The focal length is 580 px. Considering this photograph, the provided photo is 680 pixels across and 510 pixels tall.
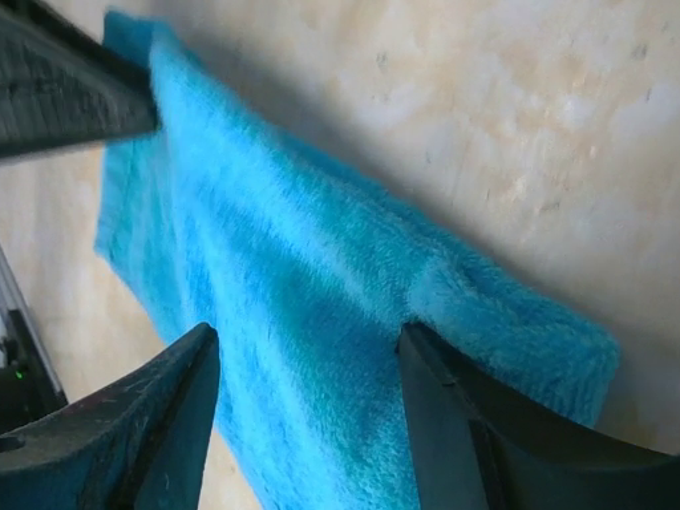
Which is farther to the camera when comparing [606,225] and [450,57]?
[450,57]

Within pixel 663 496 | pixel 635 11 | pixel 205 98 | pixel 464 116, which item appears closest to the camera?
pixel 663 496

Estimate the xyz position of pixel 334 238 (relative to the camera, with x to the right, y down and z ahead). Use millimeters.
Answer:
(-2, -5, 155)

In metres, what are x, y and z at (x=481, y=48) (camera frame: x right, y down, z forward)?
(0.032, -0.047, 0.131)

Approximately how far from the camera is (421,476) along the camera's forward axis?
123 mm

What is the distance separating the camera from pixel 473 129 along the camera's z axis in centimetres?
13.5

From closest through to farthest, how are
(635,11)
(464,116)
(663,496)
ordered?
(663,496) < (635,11) < (464,116)

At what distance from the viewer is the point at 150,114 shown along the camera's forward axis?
209 millimetres

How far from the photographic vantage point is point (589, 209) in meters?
0.12

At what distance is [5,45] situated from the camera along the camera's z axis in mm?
190

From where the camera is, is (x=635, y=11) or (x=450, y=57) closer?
(x=635, y=11)

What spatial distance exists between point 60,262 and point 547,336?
40.1 cm

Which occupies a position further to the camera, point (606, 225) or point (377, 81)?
point (377, 81)

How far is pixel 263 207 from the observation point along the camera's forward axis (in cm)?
17.5

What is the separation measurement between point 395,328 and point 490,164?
0.152ft

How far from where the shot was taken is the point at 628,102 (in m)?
0.11

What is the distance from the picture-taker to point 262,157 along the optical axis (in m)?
0.17

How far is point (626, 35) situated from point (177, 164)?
0.15 meters

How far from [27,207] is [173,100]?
14.62 inches

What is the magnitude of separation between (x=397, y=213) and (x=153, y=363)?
72 millimetres

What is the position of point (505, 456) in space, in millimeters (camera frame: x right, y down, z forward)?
(20, 25, 71)

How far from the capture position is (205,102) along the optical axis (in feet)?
0.62

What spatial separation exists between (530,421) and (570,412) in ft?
0.11
